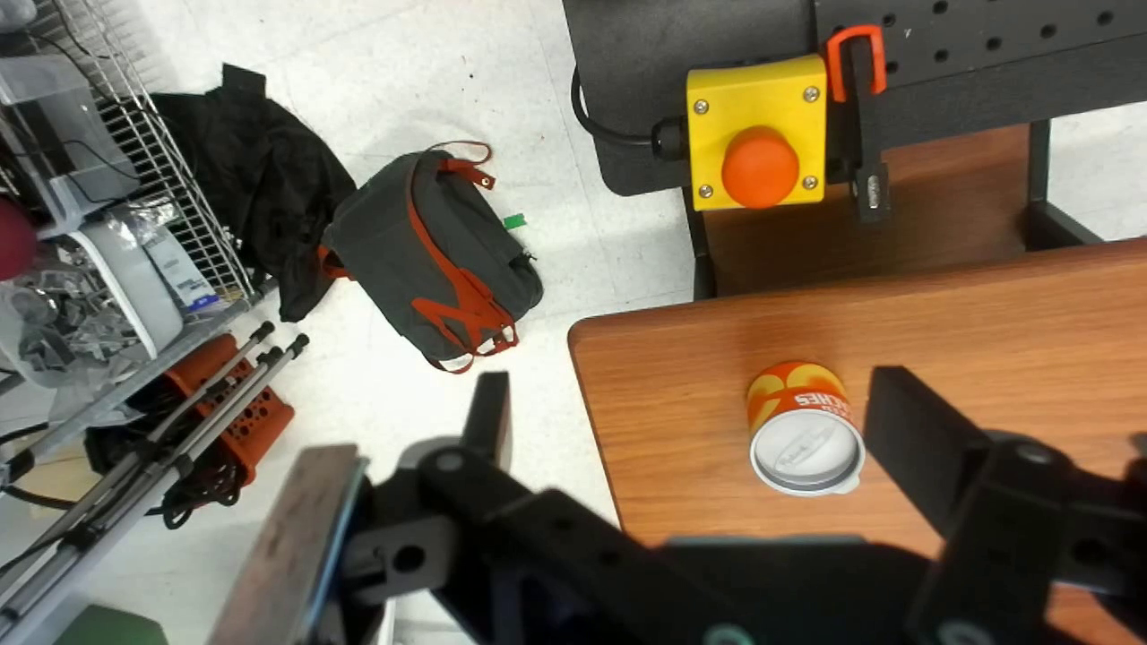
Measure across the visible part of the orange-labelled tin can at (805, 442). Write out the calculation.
True size: about 8.6 cm
Opposite edges: (802, 362), (808, 496)
Apparent size = sqrt((808 - 802)^2 + (496 - 362)^2) = 134 px
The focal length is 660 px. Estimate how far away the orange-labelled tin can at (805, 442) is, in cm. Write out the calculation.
Depth = focal length * true size / apparent size = 660 * 8.6 / 134 = 42.4 cm
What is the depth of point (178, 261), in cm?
128.5
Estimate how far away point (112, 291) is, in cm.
116.5
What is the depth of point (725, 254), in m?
0.721
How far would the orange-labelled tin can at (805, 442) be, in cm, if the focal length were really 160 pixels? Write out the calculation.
Depth = focal length * true size / apparent size = 160 * 8.6 / 134 = 10.3 cm
